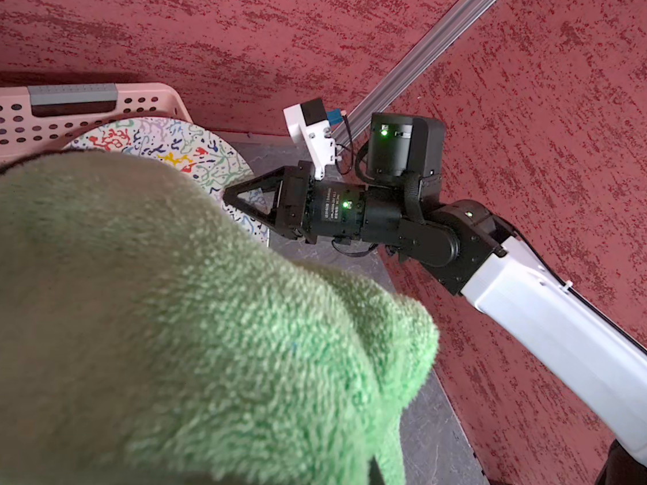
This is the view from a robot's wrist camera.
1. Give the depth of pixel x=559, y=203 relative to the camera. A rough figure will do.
I'd estimate 62 centimeters.
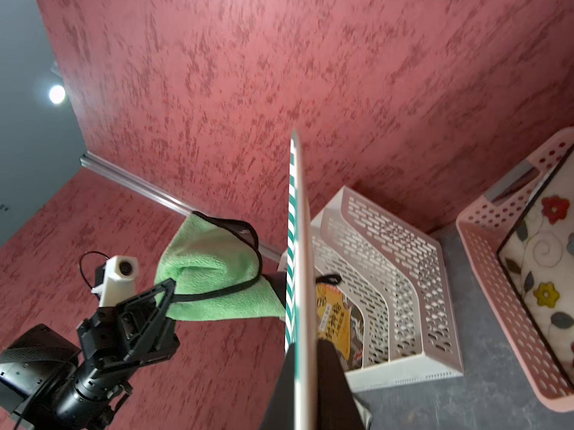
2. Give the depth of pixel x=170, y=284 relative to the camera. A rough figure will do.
I'd estimate 33 centimeters.
